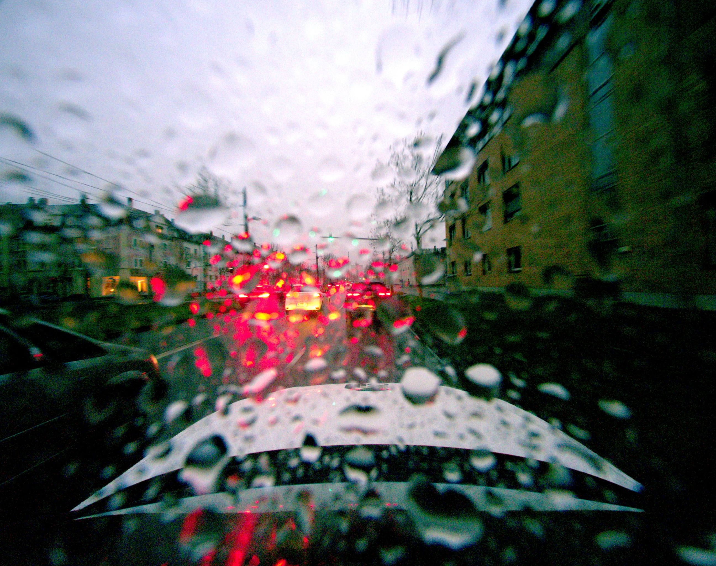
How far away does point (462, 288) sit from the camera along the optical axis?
85.5 ft

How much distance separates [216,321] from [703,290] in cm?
1610

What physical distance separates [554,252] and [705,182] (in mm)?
6083

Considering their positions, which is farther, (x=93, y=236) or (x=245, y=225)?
(x=93, y=236)

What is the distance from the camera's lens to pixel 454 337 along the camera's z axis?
20.9 feet

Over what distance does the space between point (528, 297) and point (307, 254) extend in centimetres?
4250

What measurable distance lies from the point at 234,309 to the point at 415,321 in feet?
33.1

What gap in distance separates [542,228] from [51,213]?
70149 mm

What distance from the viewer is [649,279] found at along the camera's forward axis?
8.93m

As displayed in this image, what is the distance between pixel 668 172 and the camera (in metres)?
3.47

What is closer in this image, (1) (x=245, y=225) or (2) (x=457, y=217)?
(2) (x=457, y=217)

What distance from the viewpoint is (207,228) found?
50.1ft

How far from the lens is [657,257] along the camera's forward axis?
8.70 meters

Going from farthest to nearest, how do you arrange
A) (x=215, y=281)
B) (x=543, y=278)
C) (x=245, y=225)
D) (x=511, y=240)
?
1. (x=215, y=281)
2. (x=245, y=225)
3. (x=511, y=240)
4. (x=543, y=278)

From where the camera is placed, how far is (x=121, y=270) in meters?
45.4

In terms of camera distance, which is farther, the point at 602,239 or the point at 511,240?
the point at 511,240

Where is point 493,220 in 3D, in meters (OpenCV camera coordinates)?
(9.40, -4.35, 19.27)

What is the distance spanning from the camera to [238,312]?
1440cm

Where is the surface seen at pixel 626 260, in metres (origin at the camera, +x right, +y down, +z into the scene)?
(9.50, -0.74, 9.67)

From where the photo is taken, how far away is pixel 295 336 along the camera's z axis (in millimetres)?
11817

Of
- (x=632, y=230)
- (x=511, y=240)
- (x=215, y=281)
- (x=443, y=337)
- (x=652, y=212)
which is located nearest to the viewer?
(x=443, y=337)

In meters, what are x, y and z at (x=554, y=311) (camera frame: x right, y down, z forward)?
(6.59, 1.03, 9.24)

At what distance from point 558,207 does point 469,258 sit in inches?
466
